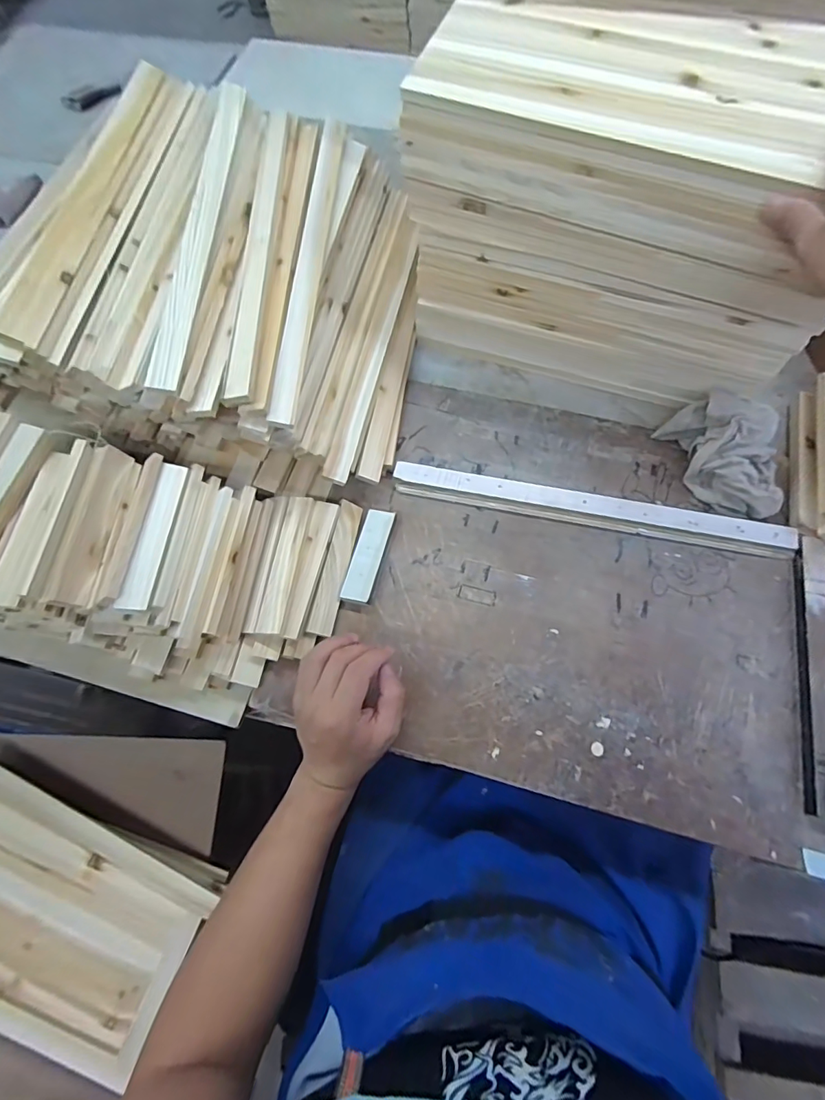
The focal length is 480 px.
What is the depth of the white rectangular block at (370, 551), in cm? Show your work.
Opposite edges: (382, 510), (352, 603)
Real size ≈ 11.0 cm
Size in the image = √((382 − 352)² + (603 − 510)²) = 98 px
Distance = focal length × real size / size in the image = 480 × 11.0 / 98 = 53.9 cm
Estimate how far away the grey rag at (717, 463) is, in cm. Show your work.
Opposite edges: (651, 436), (782, 436)
Real size ≈ 15.3 cm
Size in the image = 782 − 651 = 131 px
Distance = focal length × real size / size in the image = 480 × 15.3 / 131 = 56.1 cm
